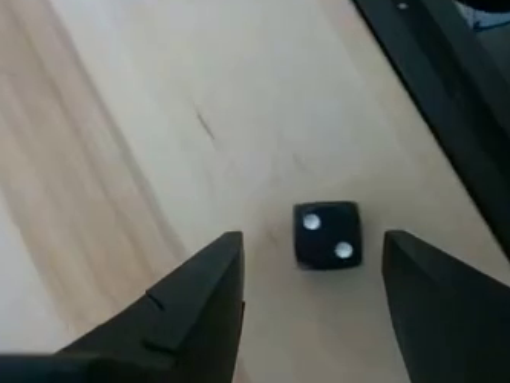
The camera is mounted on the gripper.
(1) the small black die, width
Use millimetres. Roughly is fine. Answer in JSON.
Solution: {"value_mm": 14}
